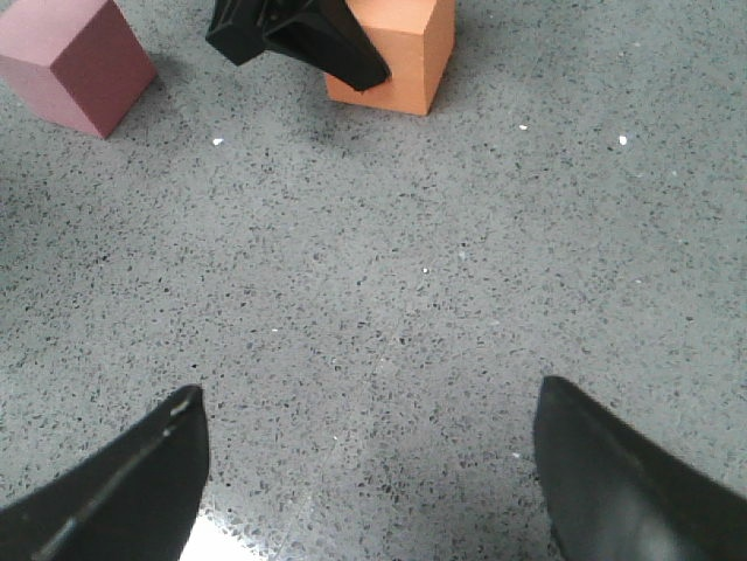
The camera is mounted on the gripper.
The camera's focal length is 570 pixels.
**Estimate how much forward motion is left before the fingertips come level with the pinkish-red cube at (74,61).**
24.5 cm.

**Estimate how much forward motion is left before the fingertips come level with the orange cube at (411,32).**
21.5 cm.

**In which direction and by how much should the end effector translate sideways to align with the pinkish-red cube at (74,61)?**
17.0 cm left.

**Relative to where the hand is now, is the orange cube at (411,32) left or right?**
Right.

